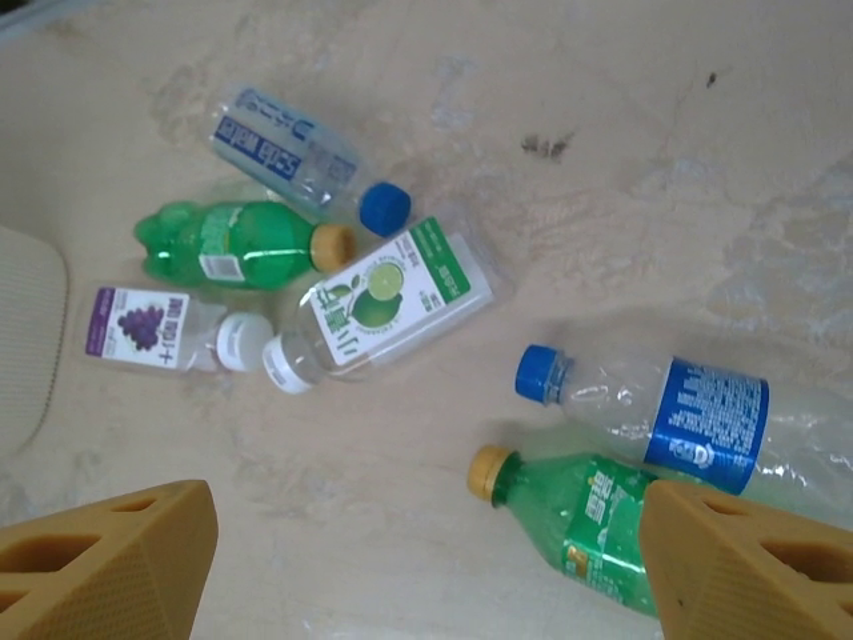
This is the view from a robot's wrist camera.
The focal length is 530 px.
Keeping the gripper fixed, to line up with it the blue-label bottle seen at column 667, row 407 would have to be pushed in this view to the left.
From the camera's view, the hand is located, with respect to the green bottle seen at column 587, row 514, on the left.
Along the image's vertical axis, the blue-label bottle seen at column 667, row 407 is displaced from the green bottle seen at column 587, row 514 in this direction: up.
